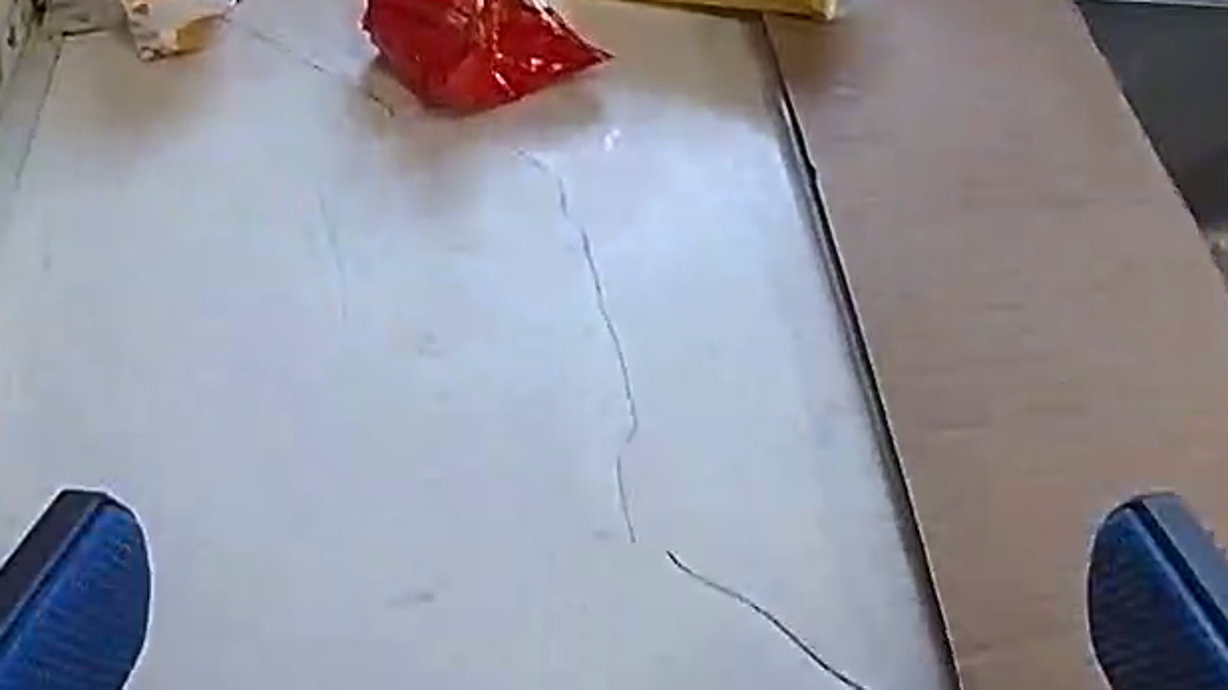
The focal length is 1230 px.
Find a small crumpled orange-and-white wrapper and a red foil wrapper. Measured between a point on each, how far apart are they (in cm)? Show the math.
Small crumpled orange-and-white wrapper: pixel (178, 0), depth ≈ 47.4 cm
Red foil wrapper: pixel (478, 32), depth ≈ 47.4 cm
Offset in the image plane ≈ 12.5 cm
Depth offset = 47.4 - 47.4 = 0.0 cm
Total distance = √(offset in the image plane² + depth offset²) = √(12.5² + 0.0²) = 12.5 cm
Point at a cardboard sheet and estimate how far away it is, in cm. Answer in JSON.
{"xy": [1025, 299], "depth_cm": 43.6}
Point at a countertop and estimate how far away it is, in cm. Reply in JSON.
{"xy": [409, 514], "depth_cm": 36.9}
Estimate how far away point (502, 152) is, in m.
0.480
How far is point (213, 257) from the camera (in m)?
0.432
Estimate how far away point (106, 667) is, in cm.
10.2
